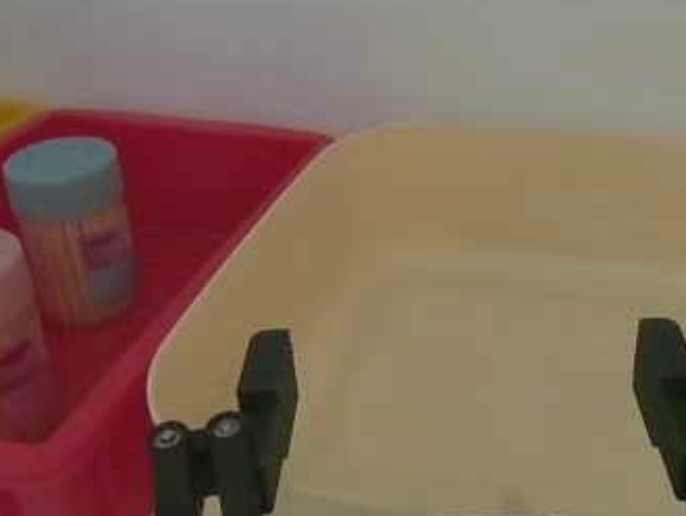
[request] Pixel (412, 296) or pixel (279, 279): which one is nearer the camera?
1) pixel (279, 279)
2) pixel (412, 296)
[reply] 1)
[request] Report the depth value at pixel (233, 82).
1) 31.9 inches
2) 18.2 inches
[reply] 2)
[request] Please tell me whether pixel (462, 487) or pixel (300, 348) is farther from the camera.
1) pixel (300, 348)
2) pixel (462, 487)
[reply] 1)
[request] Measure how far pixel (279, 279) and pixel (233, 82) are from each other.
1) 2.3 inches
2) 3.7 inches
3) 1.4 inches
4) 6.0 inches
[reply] 4)
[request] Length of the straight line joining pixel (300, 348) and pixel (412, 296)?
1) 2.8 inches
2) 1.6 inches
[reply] 1)
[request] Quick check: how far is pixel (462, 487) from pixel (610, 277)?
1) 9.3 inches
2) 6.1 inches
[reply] 2)
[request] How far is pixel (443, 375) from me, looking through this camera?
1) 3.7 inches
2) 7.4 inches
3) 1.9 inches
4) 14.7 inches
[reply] 4)
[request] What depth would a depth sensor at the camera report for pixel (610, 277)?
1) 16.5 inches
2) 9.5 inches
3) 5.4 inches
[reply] 1)
